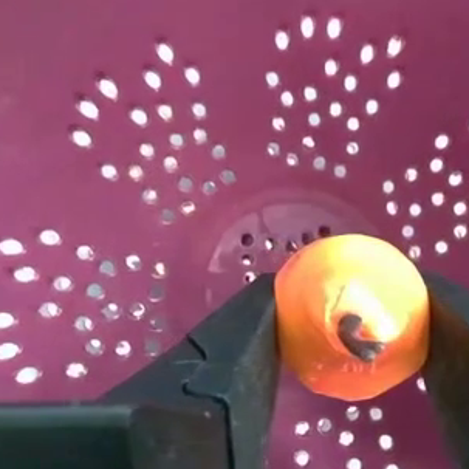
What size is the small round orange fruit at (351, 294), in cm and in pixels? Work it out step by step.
Actual size ≈ 2.9 cm
Edges: (348, 236), (357, 399)
Apparent size = √((357 − 348)² + (399 − 236)²) = 163 px
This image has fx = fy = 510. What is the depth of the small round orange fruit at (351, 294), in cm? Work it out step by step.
Distance = focal length × actual size / apparent size = 510 × 2.9 / 163 = 9.1 cm
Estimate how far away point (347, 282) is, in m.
0.086
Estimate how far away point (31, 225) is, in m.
0.112
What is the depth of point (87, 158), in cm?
11.8
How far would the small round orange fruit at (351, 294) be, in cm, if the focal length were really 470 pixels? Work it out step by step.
Distance = focal length × actual size / apparent size = 470 × 2.9 / 163 = 8.4 cm
